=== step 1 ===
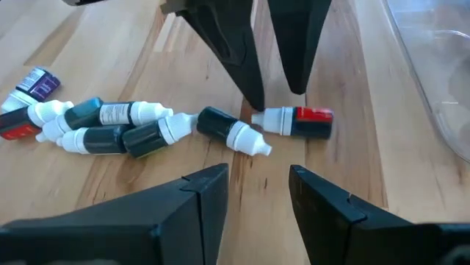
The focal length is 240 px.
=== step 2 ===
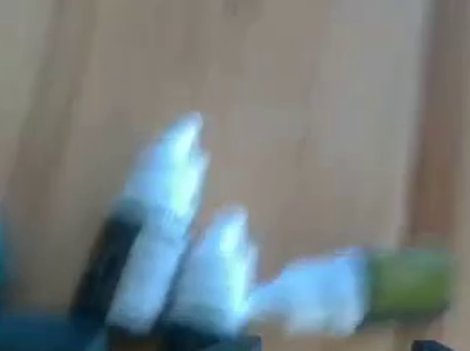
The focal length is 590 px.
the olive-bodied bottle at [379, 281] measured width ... 21 mm
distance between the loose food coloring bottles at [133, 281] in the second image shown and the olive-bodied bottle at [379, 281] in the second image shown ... 58 mm
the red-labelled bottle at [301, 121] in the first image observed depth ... 147 mm
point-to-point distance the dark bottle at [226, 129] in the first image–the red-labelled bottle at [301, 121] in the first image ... 46 mm
